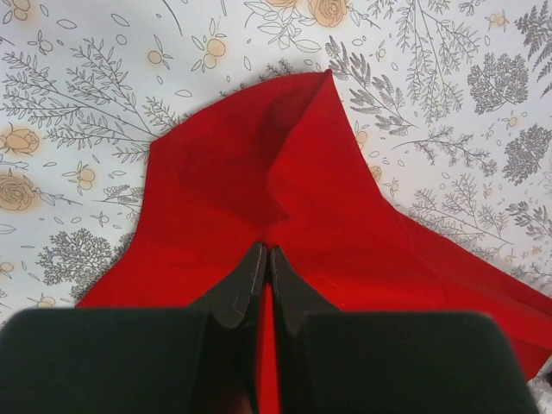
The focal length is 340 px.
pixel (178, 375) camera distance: 3.0 cm
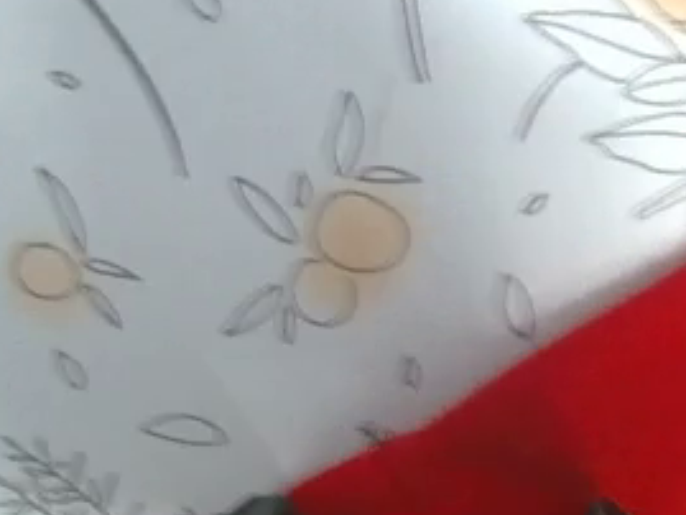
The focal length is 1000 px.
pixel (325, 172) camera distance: 13.4 cm
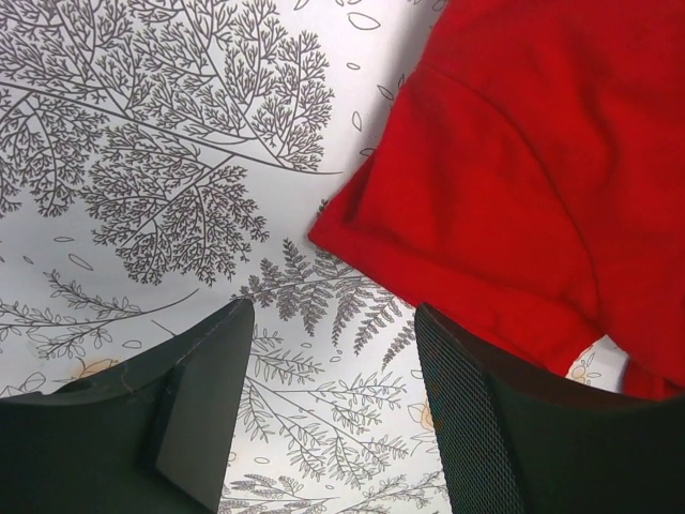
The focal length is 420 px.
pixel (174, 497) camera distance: 8.2 cm
